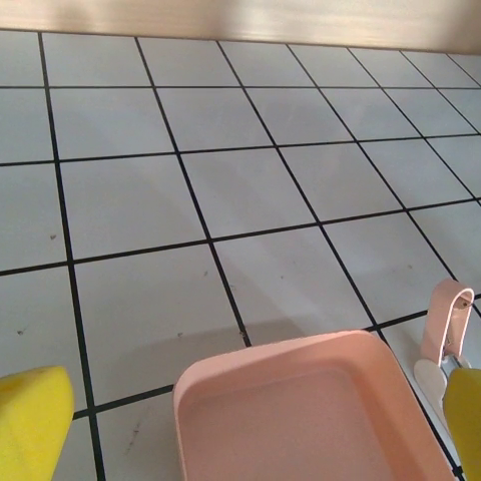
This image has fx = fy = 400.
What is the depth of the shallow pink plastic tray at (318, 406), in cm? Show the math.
Physical size ≈ 13.6 cm
Edges: (174, 405), (417, 405)
Size in pixels = 417 - 174 = 243 px
Distance = focal length * physical size / size in pixels = 400 * 13.6 / 243 = 22.4 cm
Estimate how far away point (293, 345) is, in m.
0.226
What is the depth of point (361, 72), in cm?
53.6
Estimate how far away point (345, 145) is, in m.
0.424
